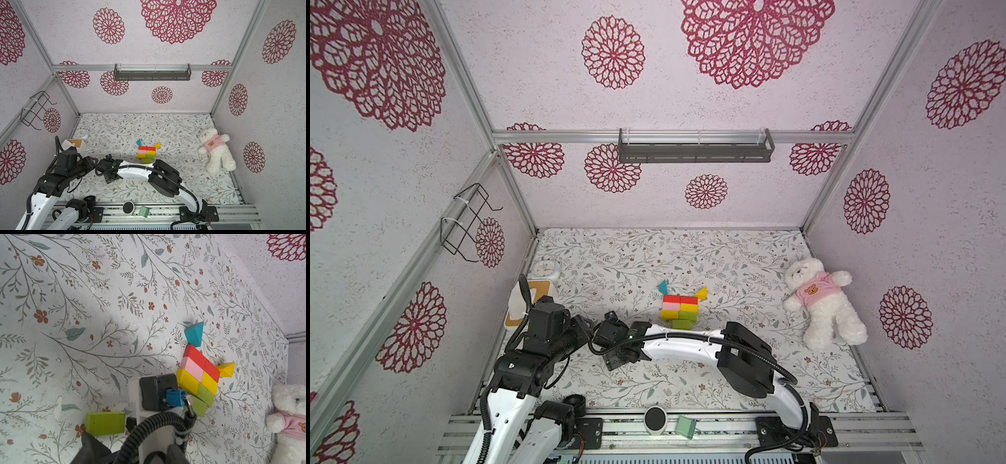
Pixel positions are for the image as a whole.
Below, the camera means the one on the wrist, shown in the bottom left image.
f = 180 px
Prompt: What's the distance between the surface at column 53, row 336 and the loose lime block at column 105, row 423? (in millimetres)
Response: around 140 millimeters

Prompt: What's the distance between the surface at column 262, row 272 and the pink block at column 197, row 375? (in millimetres)
Response: around 471 millimeters

Prompt: What's the distance between the surface at column 220, row 237 and the surface at column 225, row 376? (in millimetres)
Response: around 379 millimeters

Prompt: What's the distance between the surface at column 240, row 254 and the surface at column 250, row 452? (in millimetres)
Response: around 561 millimeters

Prompt: I'd like the distance from the camera to the pink block at column 197, row 375. (in millimetres)
Response: around 401 millimeters

Prompt: I'd like the distance from the camera to the loose lime block at column 105, row 423. (in millimetres)
Response: around 252 millimeters

Prompt: distance from camera to the surface at column 250, row 452? (in millimetres)
Response: around 521 millimeters

Prompt: Give me the depth of the surface at column 225, row 376. (in millimetres)
Response: around 486 millimeters

